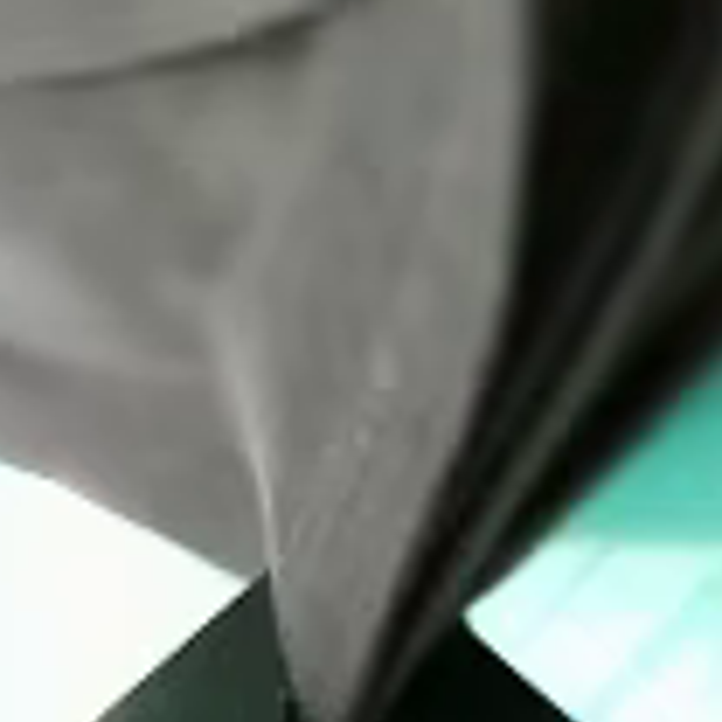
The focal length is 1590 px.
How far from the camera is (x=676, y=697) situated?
0.30 meters

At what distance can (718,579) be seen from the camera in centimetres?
28.9

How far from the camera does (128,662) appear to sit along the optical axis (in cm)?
42.2

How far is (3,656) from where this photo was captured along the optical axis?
466 millimetres

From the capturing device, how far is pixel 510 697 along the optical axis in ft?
0.43

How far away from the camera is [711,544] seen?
0.29 meters
